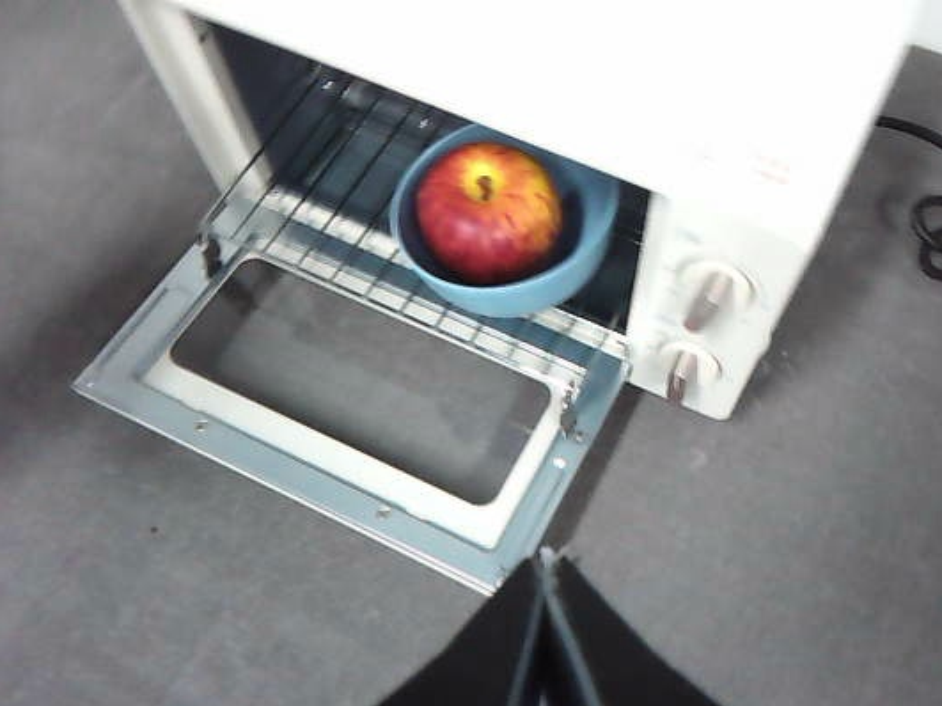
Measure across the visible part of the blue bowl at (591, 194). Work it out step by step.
Real span ≈ 10.8 cm
Edges: (398, 188), (596, 265)
Span in pixels = √((596 - 398)² + (265 - 188)²) = 212 px
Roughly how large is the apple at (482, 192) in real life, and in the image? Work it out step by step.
Real span ≈ 7.1 cm
Edges: (466, 144), (512, 281)
Span in pixels = √((512 - 466)² + (281 - 144)²) = 145 px
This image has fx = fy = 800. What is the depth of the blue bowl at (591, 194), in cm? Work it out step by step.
Distance = focal length · real span / span in pixels = 800 · 10.8 / 212 = 40.8 cm
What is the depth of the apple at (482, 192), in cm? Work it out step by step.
Distance = focal length · real span / span in pixels = 800 · 7.1 / 145 = 39.2 cm
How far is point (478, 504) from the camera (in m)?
0.492
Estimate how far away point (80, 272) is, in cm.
55.5
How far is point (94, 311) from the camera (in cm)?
54.2
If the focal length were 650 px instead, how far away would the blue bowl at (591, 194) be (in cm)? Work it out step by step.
Distance = focal length · real span / span in pixels = 650 · 10.8 / 212 = 33.1 cm
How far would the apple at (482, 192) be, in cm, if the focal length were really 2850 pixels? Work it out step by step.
Distance = focal length · real span / span in pixels = 2850 · 7.1 / 145 = 139.6 cm
